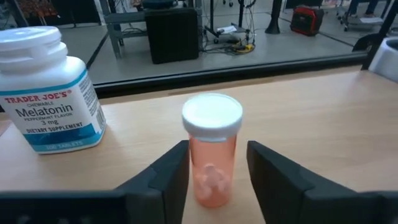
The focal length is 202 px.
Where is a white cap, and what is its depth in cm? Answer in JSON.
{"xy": [212, 116], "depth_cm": 7.9}
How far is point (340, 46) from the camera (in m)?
2.832
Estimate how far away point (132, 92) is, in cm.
31.2
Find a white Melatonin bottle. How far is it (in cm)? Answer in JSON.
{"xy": [50, 93], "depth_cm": 12.6}
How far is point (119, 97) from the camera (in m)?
0.308
